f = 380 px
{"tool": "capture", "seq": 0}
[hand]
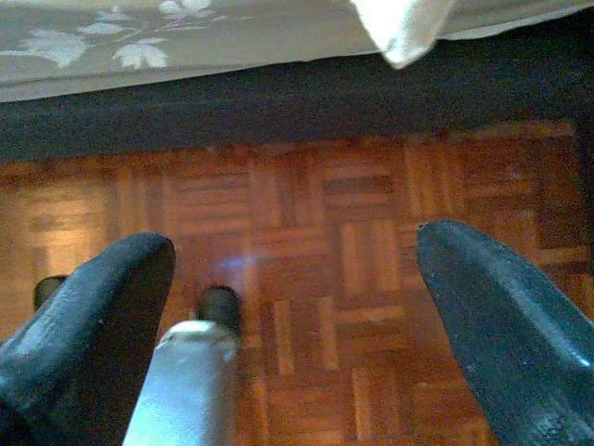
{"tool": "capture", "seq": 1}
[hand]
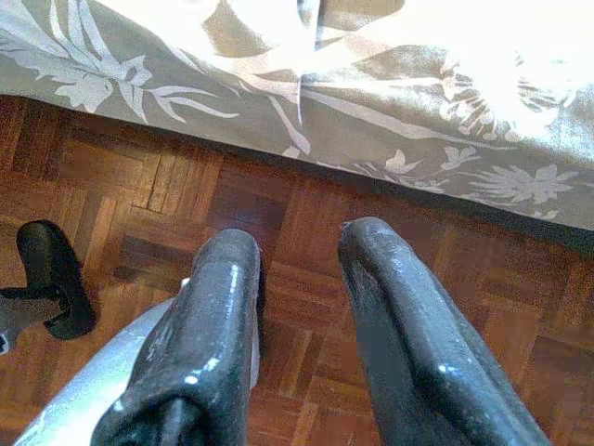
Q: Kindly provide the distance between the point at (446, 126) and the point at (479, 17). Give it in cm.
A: ~7.8 centimeters
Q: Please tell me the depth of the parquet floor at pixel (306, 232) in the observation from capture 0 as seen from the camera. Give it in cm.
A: ~67.0 centimeters
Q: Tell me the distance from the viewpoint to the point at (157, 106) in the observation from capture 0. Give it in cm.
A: ~42.6 centimeters
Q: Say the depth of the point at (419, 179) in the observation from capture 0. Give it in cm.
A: ~69.2 centimeters
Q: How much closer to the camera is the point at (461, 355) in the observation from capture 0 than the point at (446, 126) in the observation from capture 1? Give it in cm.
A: 20.0 centimeters
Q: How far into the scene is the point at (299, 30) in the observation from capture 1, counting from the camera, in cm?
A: ~22.7 centimeters
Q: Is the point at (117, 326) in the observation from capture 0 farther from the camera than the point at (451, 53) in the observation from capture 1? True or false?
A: false
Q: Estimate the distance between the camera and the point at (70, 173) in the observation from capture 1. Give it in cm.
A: ~64.1 centimeters
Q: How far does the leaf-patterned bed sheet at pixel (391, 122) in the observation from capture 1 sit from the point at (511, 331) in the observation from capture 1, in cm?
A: ~61.4 centimeters
